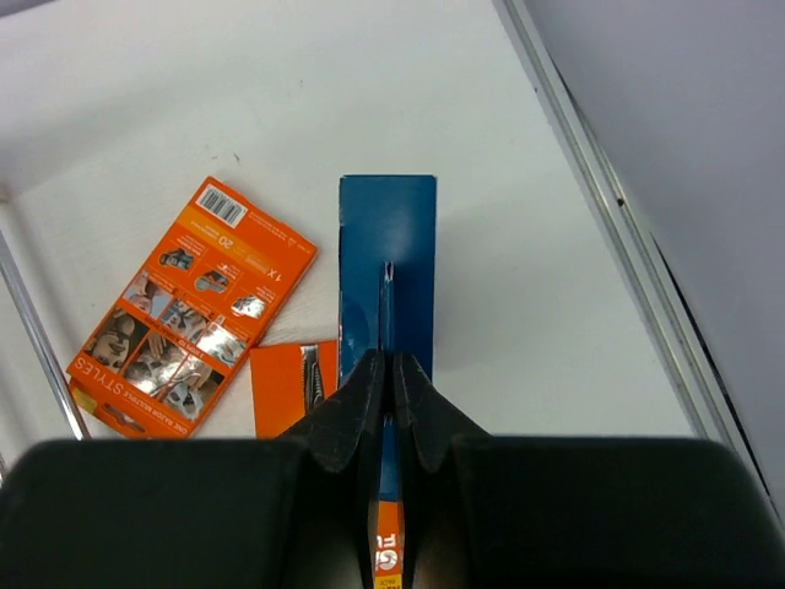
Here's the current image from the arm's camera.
[INFO] the orange box at [151, 373] span: 19.2 centimeters
[INFO] the orange box at [151, 373] measured width: 9.9 centimeters
[INFO] the orange box at [151, 373] distance to camera: 34.2 centimeters
